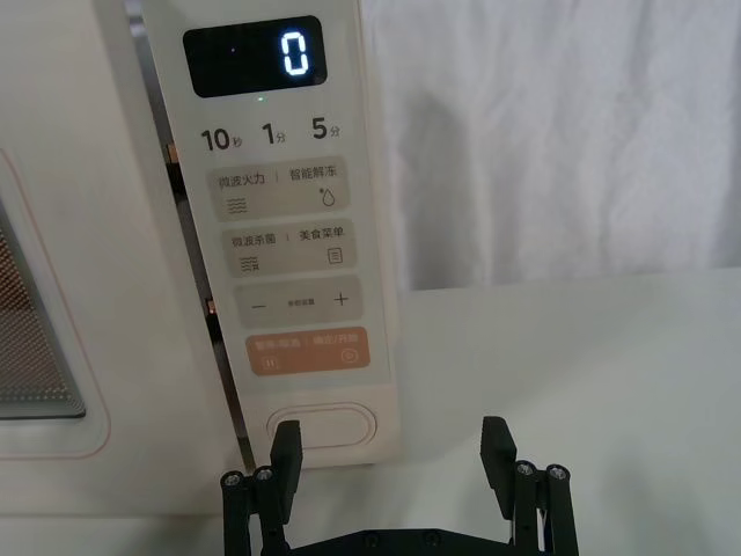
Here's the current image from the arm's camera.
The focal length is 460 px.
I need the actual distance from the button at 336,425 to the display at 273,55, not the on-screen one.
6.9 inches
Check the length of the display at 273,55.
2.0 inches
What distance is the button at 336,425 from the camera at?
9.4 inches
